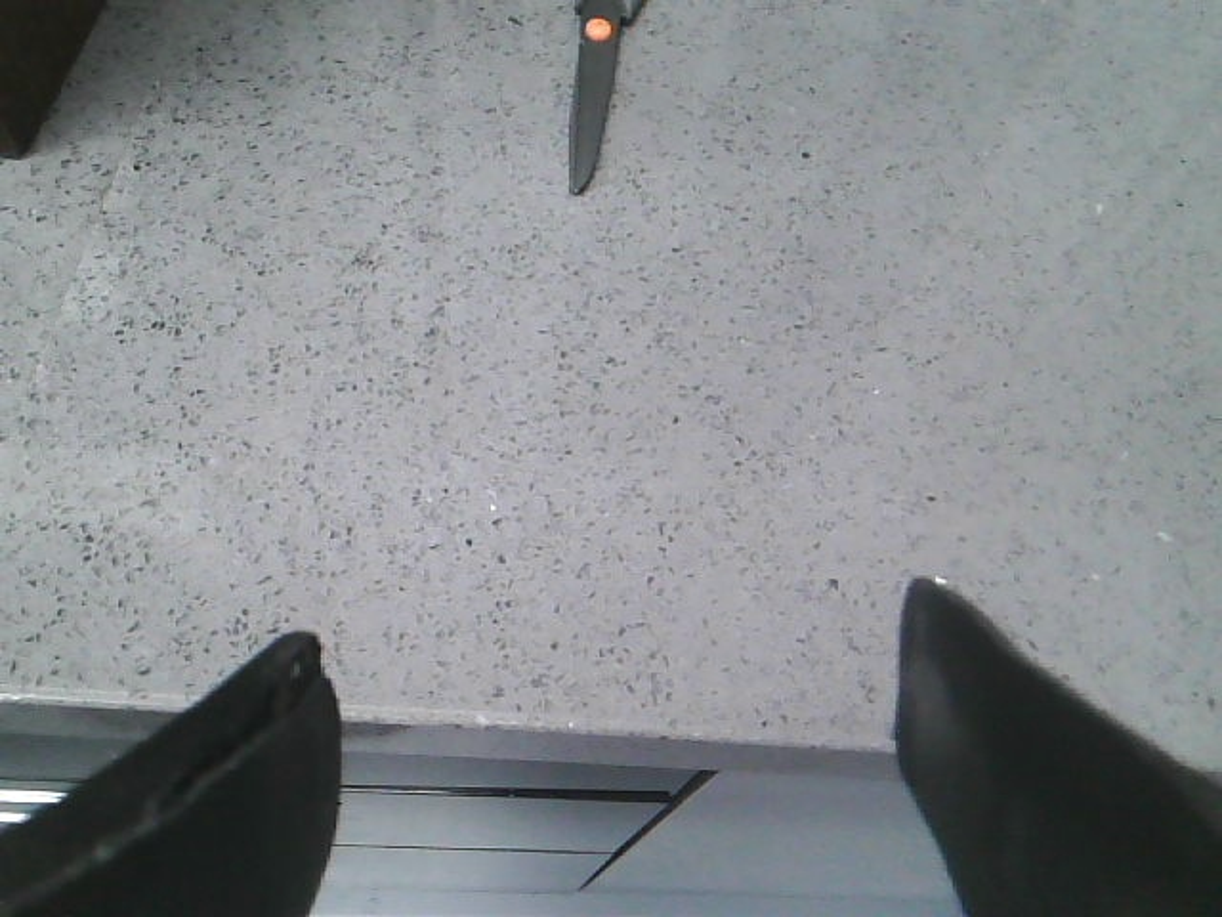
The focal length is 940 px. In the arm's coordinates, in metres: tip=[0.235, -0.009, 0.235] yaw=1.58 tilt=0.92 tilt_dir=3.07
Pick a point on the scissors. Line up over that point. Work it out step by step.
Scissors: at (600, 65)
Going straight down, the gripper lands at: (573, 856)
Error right in the image ≈ 0.007 m
Error up in the image ≈ 0.279 m
Image right, in the arm's axes = (cos(yaw), sin(yaw)) = (cos(1.58), sin(1.58)) = (-0.009, 1.000)
Image up, in the arm's axes = (-sin(yaw), cos(yaw)) = (-1.000, -0.009)
Move = error right × image right + error up × image up = 0.007 × (-0.009, 1.000) + 0.279 × (-1.000, -0.009) = (-0.279, 0.004) m
Target = tip + move = (0.235, -0.009) + (-0.279, 0.004) = (-0.044, -0.005) m
Distance to move = √((-0.279)² + 0.004²) = 0.279 m
Lined up before the move (within 0.02 m)? 0.279 ≥ 0.02, so no
